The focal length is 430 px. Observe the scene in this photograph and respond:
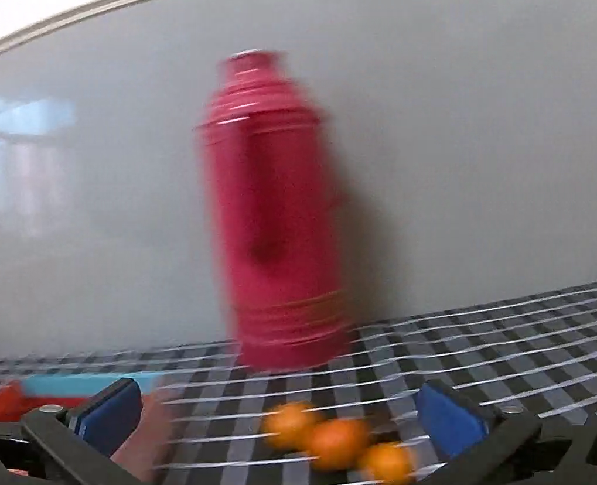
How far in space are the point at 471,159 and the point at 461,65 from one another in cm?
14.0

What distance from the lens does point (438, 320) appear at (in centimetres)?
55.4

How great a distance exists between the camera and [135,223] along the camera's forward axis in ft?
1.97

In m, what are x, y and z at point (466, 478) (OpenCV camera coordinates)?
(0.028, 0.038, 0.061)

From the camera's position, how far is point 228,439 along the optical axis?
339 millimetres

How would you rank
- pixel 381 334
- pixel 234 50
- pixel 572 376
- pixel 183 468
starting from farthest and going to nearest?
pixel 234 50 > pixel 381 334 > pixel 572 376 > pixel 183 468

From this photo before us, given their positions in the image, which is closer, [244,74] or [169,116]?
[244,74]

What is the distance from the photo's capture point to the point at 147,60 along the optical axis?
1.893ft

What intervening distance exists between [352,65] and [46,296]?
57.9 cm

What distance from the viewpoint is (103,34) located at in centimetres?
57.3

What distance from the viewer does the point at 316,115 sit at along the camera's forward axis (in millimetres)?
461

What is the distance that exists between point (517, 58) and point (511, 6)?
0.09 m

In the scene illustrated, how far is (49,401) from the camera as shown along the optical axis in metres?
0.35

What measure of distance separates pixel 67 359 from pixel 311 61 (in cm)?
55.4

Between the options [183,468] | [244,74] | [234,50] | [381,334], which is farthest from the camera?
[234,50]

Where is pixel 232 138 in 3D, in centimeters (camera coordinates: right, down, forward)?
(-6.3, -10.0, 41.0)

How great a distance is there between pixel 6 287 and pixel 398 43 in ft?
2.37

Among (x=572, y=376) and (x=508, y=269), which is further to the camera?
(x=508, y=269)

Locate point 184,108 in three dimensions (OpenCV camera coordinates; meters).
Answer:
(-0.157, -0.191, 0.583)

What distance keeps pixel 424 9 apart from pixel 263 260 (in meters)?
0.44

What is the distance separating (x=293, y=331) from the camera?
46.0 cm

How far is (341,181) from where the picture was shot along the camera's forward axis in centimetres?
59.1

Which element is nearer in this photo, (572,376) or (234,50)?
(572,376)
